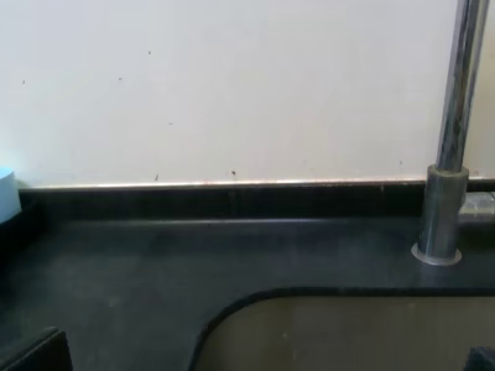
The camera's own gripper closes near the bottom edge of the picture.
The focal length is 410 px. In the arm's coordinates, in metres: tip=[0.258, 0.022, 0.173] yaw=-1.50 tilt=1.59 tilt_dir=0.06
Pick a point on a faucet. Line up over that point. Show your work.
Faucet: pixel (453, 176)
Where the gripper would land: below the image
Offset right in the image ~ 0.163 m
Offset up in the image ~ 0.282 m
Image right, in the arm's axes = (cos(yaw), sin(yaw)) = (cos(-1.50), sin(-1.50)) = (0.071, -0.997)
Image up, in the arm's axes = (-sin(yaw), cos(yaw)) = (0.997, 0.071)
Move = offset right * image right + offset up * image up = 0.163 * (0.071, -0.997) + 0.282 * (0.997, 0.071) = (0.293, -0.142) m
Target = tip + move = (0.258, 0.022) + (0.293, -0.142) = (0.551, -0.120) m
Length of the move = sqrt(0.293**2 + (-0.142)**2) = 0.326 m
Lined up already (within 0.02 m)? 0.326 >= 0.02, so no
